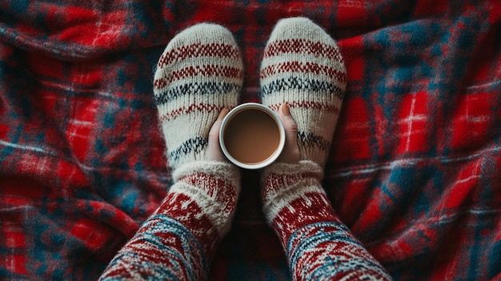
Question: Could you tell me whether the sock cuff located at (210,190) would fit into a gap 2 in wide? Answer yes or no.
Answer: no

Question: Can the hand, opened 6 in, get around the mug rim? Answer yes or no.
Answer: yes

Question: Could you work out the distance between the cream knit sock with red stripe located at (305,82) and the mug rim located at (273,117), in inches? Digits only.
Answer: 3.9

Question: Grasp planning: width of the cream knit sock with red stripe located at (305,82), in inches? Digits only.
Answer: 4.6

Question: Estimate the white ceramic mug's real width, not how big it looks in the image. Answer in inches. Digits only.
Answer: 3.4

